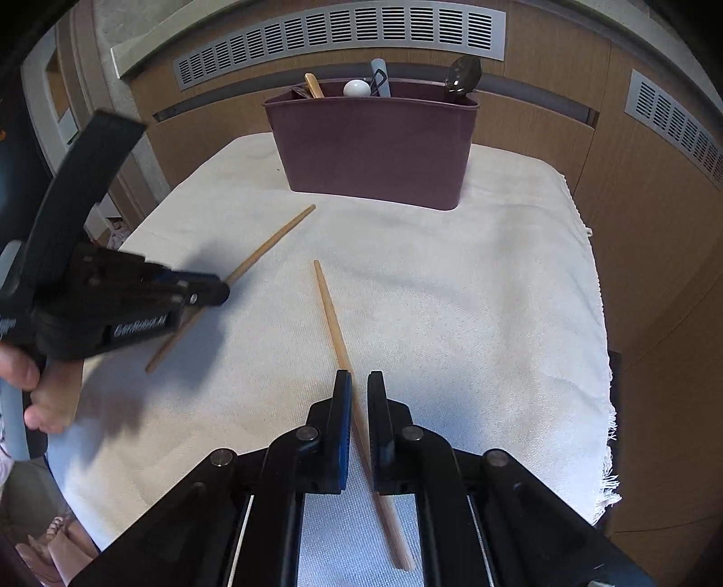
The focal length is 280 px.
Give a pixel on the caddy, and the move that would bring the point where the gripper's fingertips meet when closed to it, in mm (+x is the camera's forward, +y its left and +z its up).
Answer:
(375,148), offset (77, -11, 169)

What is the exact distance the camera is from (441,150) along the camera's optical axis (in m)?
0.190

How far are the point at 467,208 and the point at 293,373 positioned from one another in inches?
8.27

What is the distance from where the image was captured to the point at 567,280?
175 millimetres

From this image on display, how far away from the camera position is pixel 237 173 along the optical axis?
0.322m

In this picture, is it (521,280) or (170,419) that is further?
(521,280)

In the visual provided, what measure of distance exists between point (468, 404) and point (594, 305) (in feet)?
0.467

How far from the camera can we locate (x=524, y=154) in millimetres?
311

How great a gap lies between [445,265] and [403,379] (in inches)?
3.66

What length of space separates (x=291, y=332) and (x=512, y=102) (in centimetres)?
39.5

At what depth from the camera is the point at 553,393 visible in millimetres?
129

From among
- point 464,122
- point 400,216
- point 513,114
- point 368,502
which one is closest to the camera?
point 368,502

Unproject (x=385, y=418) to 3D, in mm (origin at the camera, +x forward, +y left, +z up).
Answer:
(87, -8, -37)

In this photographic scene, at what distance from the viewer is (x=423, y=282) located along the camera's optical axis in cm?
19.1

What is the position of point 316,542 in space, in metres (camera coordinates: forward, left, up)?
(0.102, 0.022, -0.119)

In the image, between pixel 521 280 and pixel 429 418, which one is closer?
pixel 429 418

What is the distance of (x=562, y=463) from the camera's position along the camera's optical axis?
0.106 meters

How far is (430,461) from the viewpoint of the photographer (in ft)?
0.209
